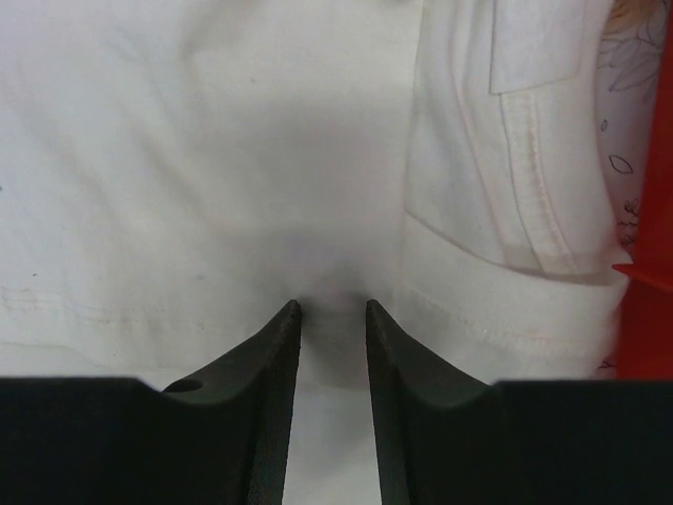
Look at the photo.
[request] Moving forward 0.77 inches along where it's aimed, does the hand stay short of the cloth at pixel column 206, row 155?
[reply] yes
[request] Relative to the gripper, is the cloth at pixel column 206, row 155 on the left?
[reply] yes
